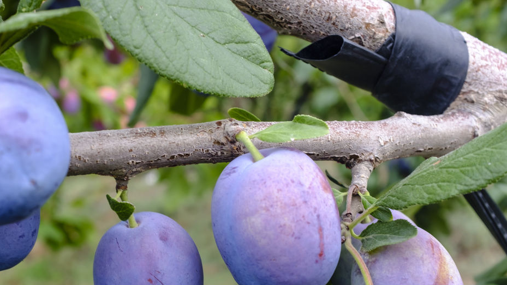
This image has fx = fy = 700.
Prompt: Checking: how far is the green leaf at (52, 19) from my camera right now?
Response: 0.183 meters from the camera.

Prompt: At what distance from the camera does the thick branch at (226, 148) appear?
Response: Its depth is about 0.234 meters.

